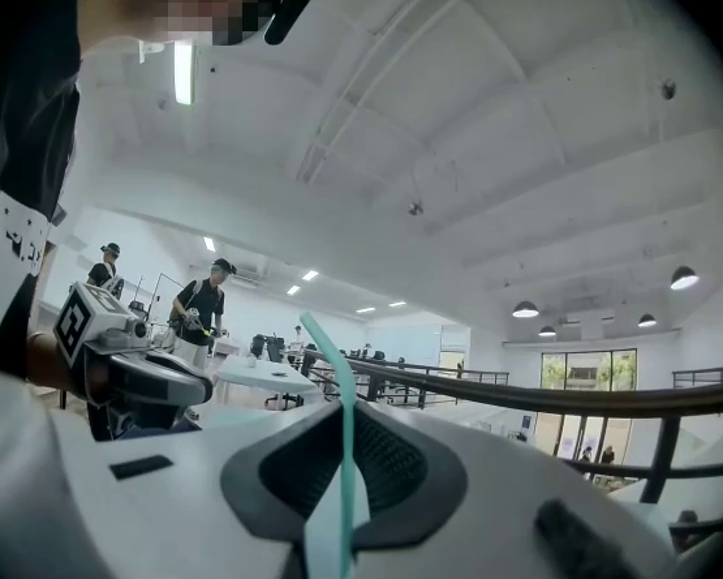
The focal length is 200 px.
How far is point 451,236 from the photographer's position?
4.021m

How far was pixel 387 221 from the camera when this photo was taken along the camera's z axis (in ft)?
12.001

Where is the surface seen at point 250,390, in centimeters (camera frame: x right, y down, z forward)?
(-209.7, 189.5, 311.7)

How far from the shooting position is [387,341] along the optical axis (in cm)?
584.1

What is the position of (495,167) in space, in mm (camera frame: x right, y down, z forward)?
(1946, -1792, 2368)

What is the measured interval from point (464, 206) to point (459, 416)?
14.573 ft

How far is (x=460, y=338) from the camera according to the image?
519.0cm

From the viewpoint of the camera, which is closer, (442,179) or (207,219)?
(207,219)

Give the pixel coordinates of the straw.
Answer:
(348, 406)

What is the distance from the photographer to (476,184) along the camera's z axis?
2740 mm

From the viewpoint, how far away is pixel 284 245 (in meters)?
2.581

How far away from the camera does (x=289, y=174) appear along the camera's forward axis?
2.628 metres

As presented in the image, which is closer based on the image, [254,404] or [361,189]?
[254,404]

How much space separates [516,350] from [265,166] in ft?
23.935

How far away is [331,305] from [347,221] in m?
2.793

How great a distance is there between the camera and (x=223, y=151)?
2202mm

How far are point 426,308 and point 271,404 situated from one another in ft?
11.271

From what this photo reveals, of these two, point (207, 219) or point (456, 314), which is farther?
point (456, 314)
